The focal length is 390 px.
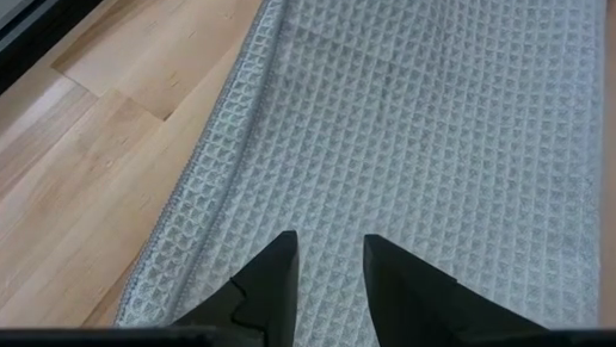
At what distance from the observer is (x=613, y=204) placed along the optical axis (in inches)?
7.87

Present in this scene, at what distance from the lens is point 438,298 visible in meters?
0.068

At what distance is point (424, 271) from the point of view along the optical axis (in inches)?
3.17

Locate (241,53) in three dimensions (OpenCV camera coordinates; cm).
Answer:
(-4.0, -7.2, 23.1)

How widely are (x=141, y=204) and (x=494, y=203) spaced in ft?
0.599

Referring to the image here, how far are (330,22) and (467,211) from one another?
5.54 inches

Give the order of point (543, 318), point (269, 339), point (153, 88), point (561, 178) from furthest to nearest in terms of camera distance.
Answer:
point (153, 88), point (561, 178), point (543, 318), point (269, 339)

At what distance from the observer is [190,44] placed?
0.781ft

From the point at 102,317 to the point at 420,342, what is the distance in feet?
0.543

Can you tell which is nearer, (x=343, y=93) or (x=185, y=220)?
(x=185, y=220)

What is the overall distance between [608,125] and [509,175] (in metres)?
0.068

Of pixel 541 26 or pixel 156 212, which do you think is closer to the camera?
pixel 156 212

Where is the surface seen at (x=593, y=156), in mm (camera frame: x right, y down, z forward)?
(151, -9, 208)

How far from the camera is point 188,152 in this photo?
0.211 metres

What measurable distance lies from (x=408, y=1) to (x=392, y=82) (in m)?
0.064

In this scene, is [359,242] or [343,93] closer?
[359,242]

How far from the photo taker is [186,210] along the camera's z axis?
0.198 m

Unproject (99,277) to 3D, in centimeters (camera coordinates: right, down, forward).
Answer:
(-10.3, 5.1, 18.5)

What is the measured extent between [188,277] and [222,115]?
0.091 meters

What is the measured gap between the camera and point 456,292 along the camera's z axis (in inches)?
2.80

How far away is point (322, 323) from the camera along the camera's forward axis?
0.583 ft

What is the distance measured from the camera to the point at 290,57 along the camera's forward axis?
0.768 feet

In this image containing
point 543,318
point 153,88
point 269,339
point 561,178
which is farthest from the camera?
point 153,88
